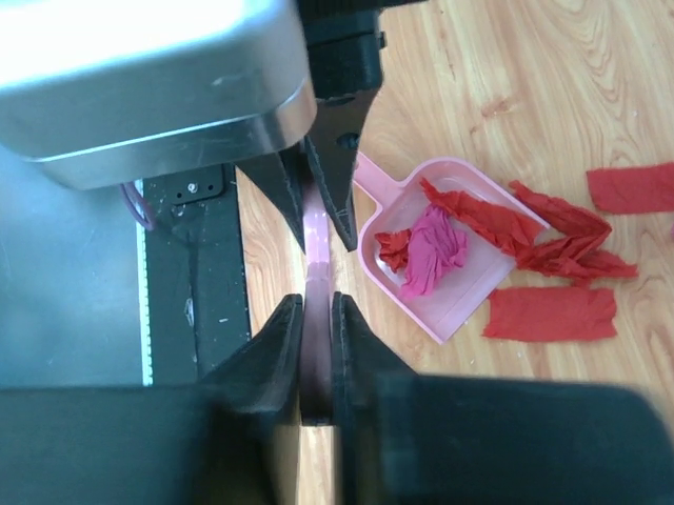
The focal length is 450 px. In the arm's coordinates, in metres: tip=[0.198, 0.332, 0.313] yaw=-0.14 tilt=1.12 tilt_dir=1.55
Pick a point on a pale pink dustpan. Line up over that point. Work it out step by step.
Pale pink dustpan: pixel (442, 309)
Spot straight below the gripper: (386, 339)
Gap right in the picture ≈ 0.054 m
Gap up in the picture ≈ 0.027 m
Picture right, in the arm's axes = (cos(yaw), sin(yaw)) = (cos(-0.14), sin(-0.14)) = (0.990, -0.140)
Picture up, in the arm's axes = (-sin(yaw), cos(yaw)) = (0.140, 0.990)
Move = gap right · picture right + gap up · picture up = 0.054 · (0.990, -0.140) + 0.027 · (0.140, 0.990) = (0.057, 0.019) m
Target = tip + move = (0.198, 0.332) + (0.057, 0.019) = (0.255, 0.351) m
Length of the move = √(0.057² + 0.019²) = 0.060 m
Already lined up (within 0.02 m)? 0.060 ≥ 0.02, so no
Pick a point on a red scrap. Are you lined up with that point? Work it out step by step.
Red scrap: pixel (659, 188)
Spot straight below the gripper: (386, 339)
Gap right in the picture ≈ 0.242 m
Gap up in the picture ≈ 0.124 m
Picture right, in the arm's axes = (cos(yaw), sin(yaw)) = (cos(-0.14), sin(-0.14)) = (0.990, -0.140)
Picture up, in the arm's axes = (-sin(yaw), cos(yaw)) = (0.140, 0.990)
Move = gap right · picture right + gap up · picture up = 0.242 · (0.990, -0.140) + 0.124 · (0.140, 0.990) = (0.257, 0.089) m
Target = tip + move = (0.198, 0.332) + (0.257, 0.089) = (0.455, 0.421) m
Length of the move = √(0.257² + 0.089²) = 0.272 m
Lined up (within 0.02 m)? 0.272 ≥ 0.02, so no
